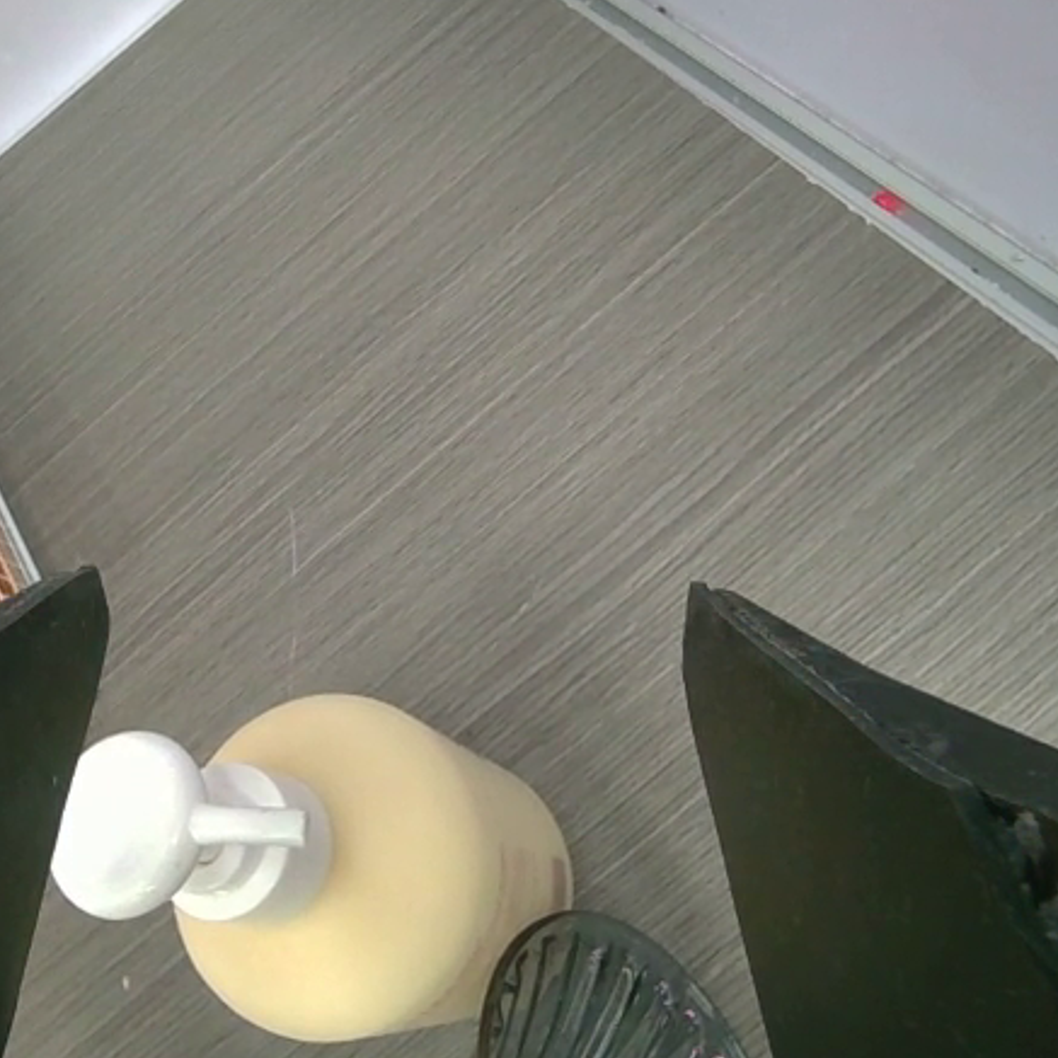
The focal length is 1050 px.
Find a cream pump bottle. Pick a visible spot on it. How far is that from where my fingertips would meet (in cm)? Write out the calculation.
Where the fingertips would meet: pixel (385, 608), depth ≈ 14.9 cm
Cream pump bottle: pixel (347, 855), depth ≈ 21.8 cm
Ahead = object depth − fingertip depth = 21.8 − 14.9 = 6.9 cm
Right of the fingertips ≈ -0.9 cm
Down from the fingertips ≈ 6.0 cm
Total distance = √(ahead² + right² + down²) = √(6.9² + (-0.9)² + 6.0²) = 9.2 cm
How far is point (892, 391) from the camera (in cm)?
34.5
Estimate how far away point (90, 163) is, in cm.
53.7
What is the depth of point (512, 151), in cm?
44.2
